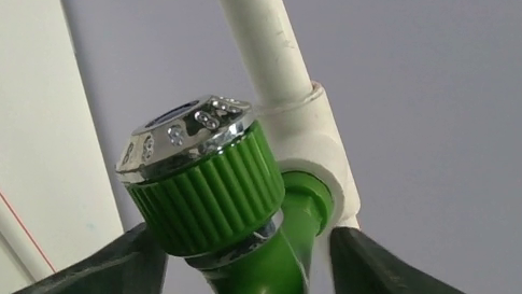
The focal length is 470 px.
The faucet at column 254, row 242 sits 3.3 centimetres from the gripper's fingertips.
